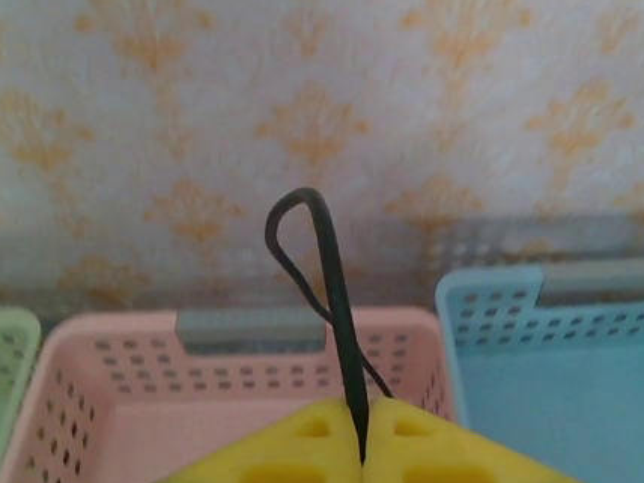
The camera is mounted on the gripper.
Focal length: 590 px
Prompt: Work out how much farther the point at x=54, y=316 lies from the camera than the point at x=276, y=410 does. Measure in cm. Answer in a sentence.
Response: In this image, the point at x=54, y=316 is behind the point at x=276, y=410 by roughly 5.6 centimetres.

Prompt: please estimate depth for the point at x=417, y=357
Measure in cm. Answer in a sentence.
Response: Looking through the camera, the point at x=417, y=357 is about 33.8 centimetres away.

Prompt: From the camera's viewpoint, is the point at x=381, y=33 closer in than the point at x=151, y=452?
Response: yes

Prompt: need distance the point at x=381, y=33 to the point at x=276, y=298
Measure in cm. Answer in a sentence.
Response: The point at x=381, y=33 and the point at x=276, y=298 are 21.4 centimetres apart.

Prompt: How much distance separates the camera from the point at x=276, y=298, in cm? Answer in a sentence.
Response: The distance from the camera to the point at x=276, y=298 is 41.8 centimetres.

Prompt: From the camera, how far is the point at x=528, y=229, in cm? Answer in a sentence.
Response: Relative to the camera, the point at x=528, y=229 sits at a depth of 37.0 centimetres.

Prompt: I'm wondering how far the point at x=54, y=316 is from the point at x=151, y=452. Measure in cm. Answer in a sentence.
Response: A straight line from the point at x=151, y=452 to the point at x=54, y=316 would be 13.2 centimetres long.

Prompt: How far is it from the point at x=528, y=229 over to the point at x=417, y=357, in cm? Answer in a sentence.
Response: The distance of the point at x=528, y=229 from the point at x=417, y=357 is about 11.2 centimetres.

